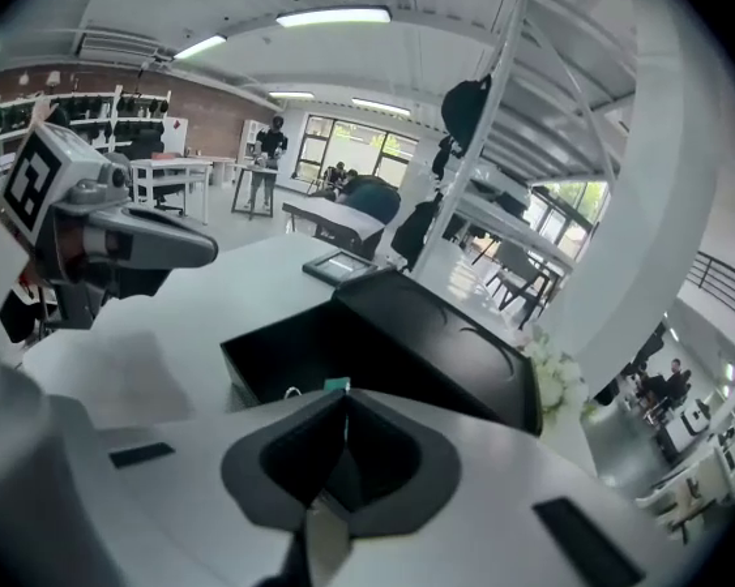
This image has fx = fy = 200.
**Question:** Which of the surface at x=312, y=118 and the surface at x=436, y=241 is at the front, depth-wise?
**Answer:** surface at x=436, y=241

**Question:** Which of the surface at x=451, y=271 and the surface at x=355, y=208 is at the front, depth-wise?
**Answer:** surface at x=451, y=271

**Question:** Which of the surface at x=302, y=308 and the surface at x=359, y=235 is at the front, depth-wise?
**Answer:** surface at x=302, y=308

